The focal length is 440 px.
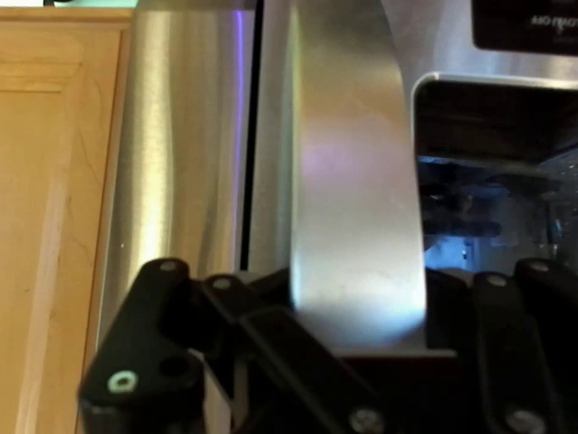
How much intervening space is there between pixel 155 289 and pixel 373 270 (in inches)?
2.44

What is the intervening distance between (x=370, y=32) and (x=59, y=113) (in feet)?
0.976

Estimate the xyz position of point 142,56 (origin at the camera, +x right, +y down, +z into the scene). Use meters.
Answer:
(-0.094, -0.103, 0.278)

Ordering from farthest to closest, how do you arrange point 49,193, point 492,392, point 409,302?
point 49,193
point 409,302
point 492,392

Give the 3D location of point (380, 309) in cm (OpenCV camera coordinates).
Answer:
(2.6, 2.6, 12.8)

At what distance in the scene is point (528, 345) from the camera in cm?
9.5

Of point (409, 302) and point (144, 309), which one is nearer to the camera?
point (144, 309)

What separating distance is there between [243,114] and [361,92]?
0.428 ft

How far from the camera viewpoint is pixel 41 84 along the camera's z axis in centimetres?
36.1

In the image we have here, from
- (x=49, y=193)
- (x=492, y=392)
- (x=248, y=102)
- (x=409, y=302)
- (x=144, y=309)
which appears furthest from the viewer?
(x=49, y=193)

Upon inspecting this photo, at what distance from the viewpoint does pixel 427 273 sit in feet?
0.483

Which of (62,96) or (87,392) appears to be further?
(62,96)

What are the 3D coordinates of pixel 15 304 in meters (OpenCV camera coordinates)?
(-0.213, 0.068, 0.330)

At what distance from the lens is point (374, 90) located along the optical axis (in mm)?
149

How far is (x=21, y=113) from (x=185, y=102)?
7.31 inches

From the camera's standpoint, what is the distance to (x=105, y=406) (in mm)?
77

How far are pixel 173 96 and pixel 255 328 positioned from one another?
0.693 ft

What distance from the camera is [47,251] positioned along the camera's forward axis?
0.336m

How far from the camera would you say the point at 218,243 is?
0.252 metres

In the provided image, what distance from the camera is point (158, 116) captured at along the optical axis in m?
0.269

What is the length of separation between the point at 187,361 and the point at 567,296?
0.099 metres

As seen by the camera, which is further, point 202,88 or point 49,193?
point 49,193

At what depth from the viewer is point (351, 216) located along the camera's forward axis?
135mm
